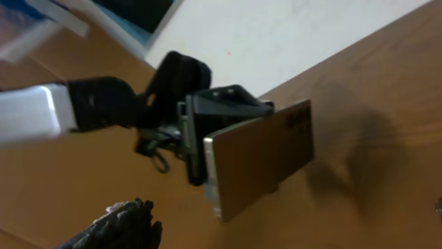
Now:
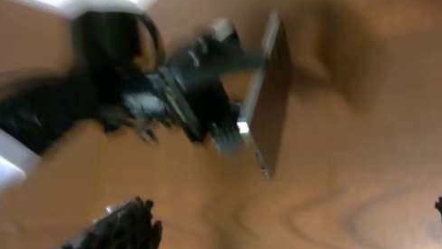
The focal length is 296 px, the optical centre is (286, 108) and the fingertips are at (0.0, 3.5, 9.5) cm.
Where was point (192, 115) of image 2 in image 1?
[195, 144]
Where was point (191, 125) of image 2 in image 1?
[192, 160]
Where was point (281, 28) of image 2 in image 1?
[306, 103]
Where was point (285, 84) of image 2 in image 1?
[294, 160]
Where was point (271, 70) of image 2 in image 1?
[275, 127]
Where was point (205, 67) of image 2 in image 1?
[216, 103]
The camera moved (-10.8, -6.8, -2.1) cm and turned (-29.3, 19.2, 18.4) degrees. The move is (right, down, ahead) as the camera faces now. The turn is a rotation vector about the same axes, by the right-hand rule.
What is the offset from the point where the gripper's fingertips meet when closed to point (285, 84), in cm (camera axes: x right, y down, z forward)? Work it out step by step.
Same point in image 1: (294, 160)
Lens distortion: small
Without the rotation = (294, 160) rotated by (29.3, -19.2, -18.4) degrees = (181, 16)
Shift in x = 181 − 285 = -104 px
Pixels from centre = 181 − 286 = -105 px
Depth = (focal length × move right − pixels from centre × move ahead) / shift = (296 × (-10.8) − (-105) × (-2.1)) / (-104) = (-3196.8 − 220.5) / (-104) = -3417.3 / (-104) = 32.9 cm
Right of the camera = (x − centre x) × depth / focal length = (285 − 286) × 32.9 / 296 = -0.1 cm
Down from the camera = (y − centre y) × depth / focal length = (84 − 108) × 32.9 / 296 = -2.7 cm
Offset = (right, down, depth) − fingertips = (-0.1, -2.7, 32.9) − (0.0, 3.5, 9.5) = (-0.1, -6.2, 23.4) cm
Between the fingers? no
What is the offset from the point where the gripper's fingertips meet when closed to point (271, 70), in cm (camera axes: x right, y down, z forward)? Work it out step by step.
Same point in image 1: (275, 127)
Lens distortion: small
Without the rotation = (275, 127) rotated by (29.3, -19.2, -18.4) degrees = (143, -16)
Shift in x = 143 − 271 = -128 px
Pixels from centre = 143 − 286 = -143 px
Depth = (focal length × move right − pixels from centre × move ahead) / shift = (296 × (-10.8) − (-143) × (-2.1)) / (-128) = (-3196.8 − 300.3) / (-128) = -3497.1 / (-128) = 27.3 cm
Right of the camera = (x − centre x) × depth / focal length = (271 − 286) × 27.3 / 296 = -1.4 cm
Down from the camera = (y − centre y) × depth / focal length = (70 − 108) × 27.3 / 296 = -3.5 cm
Offset = (right, down, depth) − fingertips = (-1.4, -3.5, 27.3) − (0.0, 3.5, 9.5) = (-1.4, -7.0, 17.8) cm
Between the fingers? no
